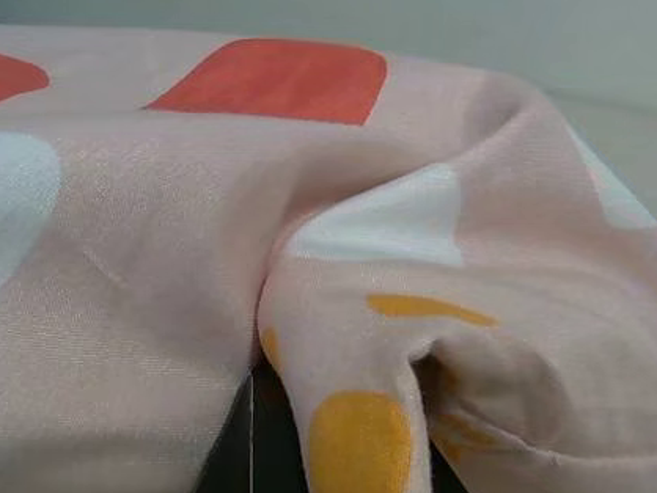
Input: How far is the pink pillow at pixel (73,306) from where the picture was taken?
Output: 0.080 metres
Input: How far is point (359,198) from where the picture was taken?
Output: 0.107 metres
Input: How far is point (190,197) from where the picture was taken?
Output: 0.088 metres
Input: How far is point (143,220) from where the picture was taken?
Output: 0.085 metres
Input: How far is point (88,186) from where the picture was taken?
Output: 0.081 metres
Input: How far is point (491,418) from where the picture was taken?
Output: 0.081 metres
